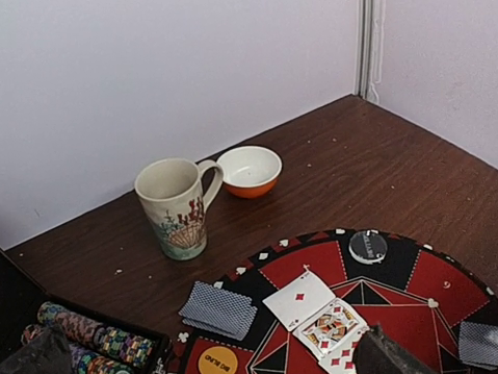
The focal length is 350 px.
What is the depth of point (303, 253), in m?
0.510
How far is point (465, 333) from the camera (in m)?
0.345
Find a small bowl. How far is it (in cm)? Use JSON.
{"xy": [252, 167], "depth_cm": 65.3}
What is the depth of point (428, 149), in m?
0.669
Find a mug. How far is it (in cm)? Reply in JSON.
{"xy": [168, 185], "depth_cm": 51.9}
